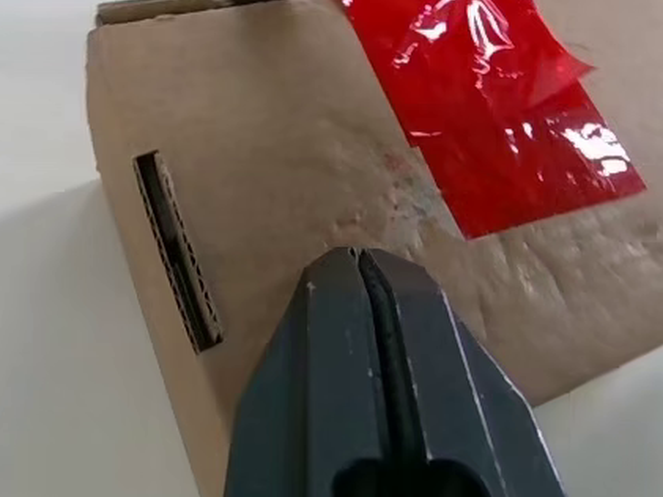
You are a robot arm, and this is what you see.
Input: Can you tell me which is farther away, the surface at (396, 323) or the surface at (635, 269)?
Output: The surface at (635, 269).
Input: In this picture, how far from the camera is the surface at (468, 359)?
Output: 6.8 centimeters.
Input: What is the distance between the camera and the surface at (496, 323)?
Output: 10.5 centimeters.
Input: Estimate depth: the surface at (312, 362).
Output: 6.6 centimeters.
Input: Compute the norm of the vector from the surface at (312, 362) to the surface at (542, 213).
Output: 7.0 centimeters.
